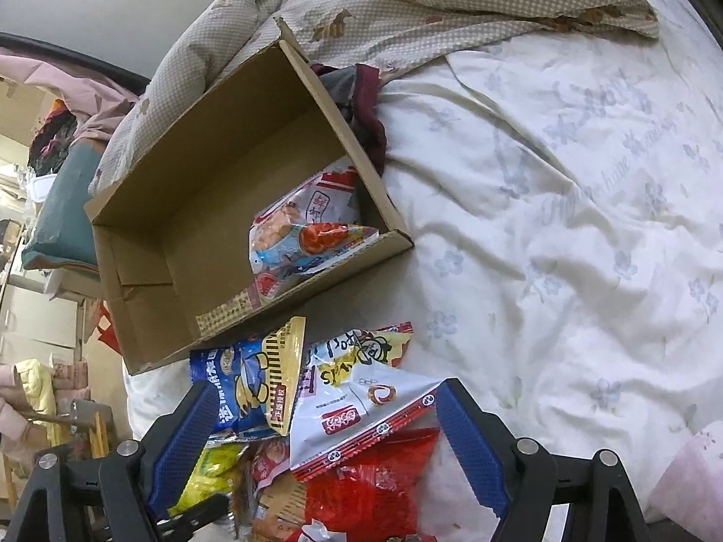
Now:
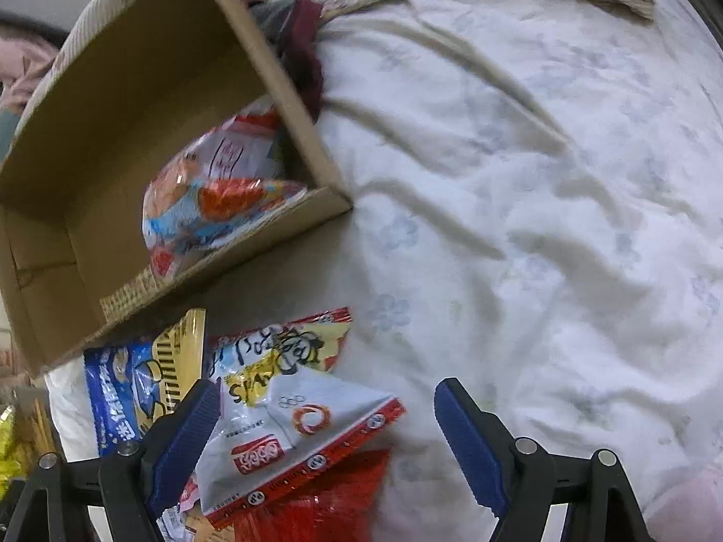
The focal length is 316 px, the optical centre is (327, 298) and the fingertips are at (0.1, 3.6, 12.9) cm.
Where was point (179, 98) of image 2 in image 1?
[268, 152]
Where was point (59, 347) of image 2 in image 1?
[159, 353]
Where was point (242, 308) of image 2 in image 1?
[330, 320]
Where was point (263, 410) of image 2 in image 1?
[347, 387]
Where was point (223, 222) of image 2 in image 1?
[317, 255]
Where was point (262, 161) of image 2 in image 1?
[344, 209]
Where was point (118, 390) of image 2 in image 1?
[222, 381]
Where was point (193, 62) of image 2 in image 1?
[278, 122]
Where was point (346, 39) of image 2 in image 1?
[401, 102]
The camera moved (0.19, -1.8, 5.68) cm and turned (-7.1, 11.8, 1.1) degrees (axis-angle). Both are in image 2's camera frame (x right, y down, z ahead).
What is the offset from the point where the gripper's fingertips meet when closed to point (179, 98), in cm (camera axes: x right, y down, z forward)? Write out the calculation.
In image 1: (268, 152)
Lens distortion: too large to triangulate
Estimated depth ≈ 20.6 cm
Right of the camera ≈ -12.5 cm
Down from the camera ≈ -17.0 cm
From the fingertips = (right, down, depth) - fingertips = (-12.5, -17.0, 20.6) - (0.1, 3.6, 12.9) = (-12.6, -20.6, 7.7) cm
Would the fingertips close on that exact spot? no
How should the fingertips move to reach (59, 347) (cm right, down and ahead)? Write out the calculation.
In image 1: (159, 353)
Lens distortion: too large to triangulate
Estimated depth ≈ 20.9 cm
Right of the camera ≈ -24.5 cm
Down from the camera ≈ 4.5 cm
From the fingertips = (right, down, depth) - fingertips = (-24.5, 4.5, 20.9) - (0.1, 3.6, 12.9) = (-24.6, 0.9, 8.0) cm
Would the fingertips close on that exact spot? no
